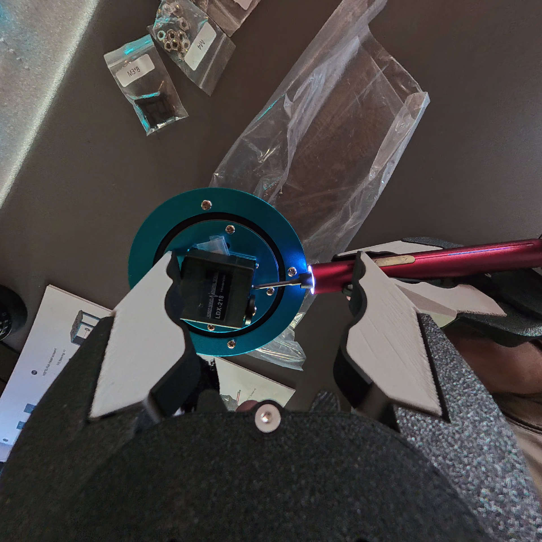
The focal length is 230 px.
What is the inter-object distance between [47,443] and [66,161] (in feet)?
0.759

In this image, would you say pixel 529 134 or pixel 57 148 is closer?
pixel 57 148

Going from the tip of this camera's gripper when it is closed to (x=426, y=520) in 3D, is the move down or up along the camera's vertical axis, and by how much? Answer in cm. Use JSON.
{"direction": "down", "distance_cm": 5.7}

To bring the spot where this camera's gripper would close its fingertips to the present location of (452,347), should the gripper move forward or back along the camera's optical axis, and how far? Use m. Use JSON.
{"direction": "back", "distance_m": 0.080}

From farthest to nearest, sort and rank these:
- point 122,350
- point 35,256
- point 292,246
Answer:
point 35,256 > point 292,246 > point 122,350

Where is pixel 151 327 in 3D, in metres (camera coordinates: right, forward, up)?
(-0.042, 0.079, -0.020)

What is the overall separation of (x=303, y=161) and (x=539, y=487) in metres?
0.379

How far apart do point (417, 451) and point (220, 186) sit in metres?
0.213

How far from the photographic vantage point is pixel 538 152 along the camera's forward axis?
222mm

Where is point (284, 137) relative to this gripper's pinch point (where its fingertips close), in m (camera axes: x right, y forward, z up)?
(0.012, 0.049, 0.104)

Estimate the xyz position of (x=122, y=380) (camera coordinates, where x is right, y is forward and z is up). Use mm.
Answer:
(-41, 63, -30)

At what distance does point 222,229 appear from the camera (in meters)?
0.146

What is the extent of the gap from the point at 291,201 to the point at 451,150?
0.520 ft

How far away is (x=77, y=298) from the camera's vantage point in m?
0.227

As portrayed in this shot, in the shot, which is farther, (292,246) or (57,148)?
(57,148)

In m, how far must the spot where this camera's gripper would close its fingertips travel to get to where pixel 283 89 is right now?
0.144

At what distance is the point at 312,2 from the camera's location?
0.177 m

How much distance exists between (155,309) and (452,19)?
0.310m

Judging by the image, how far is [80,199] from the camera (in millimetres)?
203

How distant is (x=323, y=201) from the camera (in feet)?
0.720

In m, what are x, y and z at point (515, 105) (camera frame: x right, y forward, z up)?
(0.224, 0.209, 0.152)

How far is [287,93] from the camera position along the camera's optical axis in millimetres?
192

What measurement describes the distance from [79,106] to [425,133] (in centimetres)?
29.9

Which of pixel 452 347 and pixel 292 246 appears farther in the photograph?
pixel 292 246

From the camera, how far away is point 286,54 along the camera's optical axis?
7.28 inches

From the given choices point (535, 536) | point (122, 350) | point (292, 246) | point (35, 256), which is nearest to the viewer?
point (535, 536)

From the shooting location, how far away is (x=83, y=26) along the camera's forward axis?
0.560 feet
